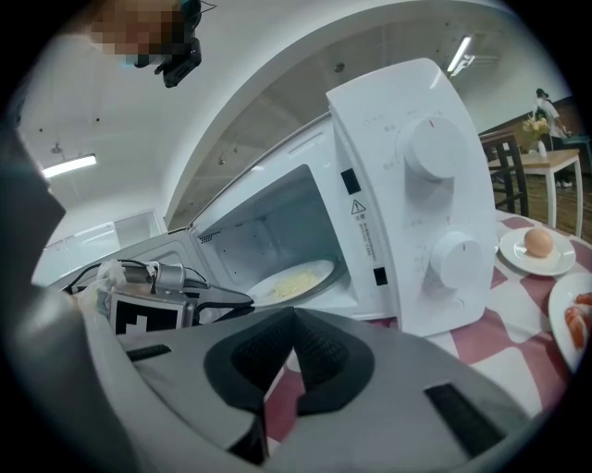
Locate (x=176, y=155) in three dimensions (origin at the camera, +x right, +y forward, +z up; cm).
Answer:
(-166.8, 144.8, 119.6)

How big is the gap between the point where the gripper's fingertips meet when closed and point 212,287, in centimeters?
10.7

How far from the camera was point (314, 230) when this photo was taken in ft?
1.415

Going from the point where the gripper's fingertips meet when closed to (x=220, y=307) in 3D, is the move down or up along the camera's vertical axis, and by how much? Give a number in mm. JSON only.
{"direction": "down", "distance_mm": 33}

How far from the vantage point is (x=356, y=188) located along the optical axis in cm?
11.8

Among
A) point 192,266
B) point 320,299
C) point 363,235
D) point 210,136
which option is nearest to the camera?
point 363,235

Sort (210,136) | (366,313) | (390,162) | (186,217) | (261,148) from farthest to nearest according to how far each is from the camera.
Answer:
(186,217) > (261,148) > (210,136) > (366,313) > (390,162)

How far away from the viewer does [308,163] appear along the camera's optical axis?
12.8 centimetres

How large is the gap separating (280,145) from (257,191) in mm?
61

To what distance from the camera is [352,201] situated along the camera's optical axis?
124 millimetres

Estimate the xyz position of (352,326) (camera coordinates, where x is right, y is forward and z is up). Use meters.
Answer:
(0.034, 0.070, -0.050)

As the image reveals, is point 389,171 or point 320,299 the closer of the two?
point 389,171

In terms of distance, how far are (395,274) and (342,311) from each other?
0.335ft

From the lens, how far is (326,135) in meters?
0.111

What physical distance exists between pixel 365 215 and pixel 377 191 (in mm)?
41

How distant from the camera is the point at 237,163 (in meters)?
3.044

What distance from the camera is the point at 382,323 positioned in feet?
0.510

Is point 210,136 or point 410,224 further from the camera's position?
point 210,136

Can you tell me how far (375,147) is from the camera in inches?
2.95

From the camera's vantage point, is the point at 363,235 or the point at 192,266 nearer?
the point at 363,235

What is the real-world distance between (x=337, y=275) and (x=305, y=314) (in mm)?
154

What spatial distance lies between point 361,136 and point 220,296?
21.3cm

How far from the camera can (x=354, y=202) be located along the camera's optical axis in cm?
12.3

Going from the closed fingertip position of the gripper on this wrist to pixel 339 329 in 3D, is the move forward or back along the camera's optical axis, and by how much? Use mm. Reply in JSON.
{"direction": "back", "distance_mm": 38}

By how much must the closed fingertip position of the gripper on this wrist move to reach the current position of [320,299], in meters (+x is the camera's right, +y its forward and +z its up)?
(0.048, 0.099, -0.040)

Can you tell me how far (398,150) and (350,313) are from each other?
0.611 feet

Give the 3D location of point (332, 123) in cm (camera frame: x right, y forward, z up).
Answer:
(3.5, 10.4, 10.7)
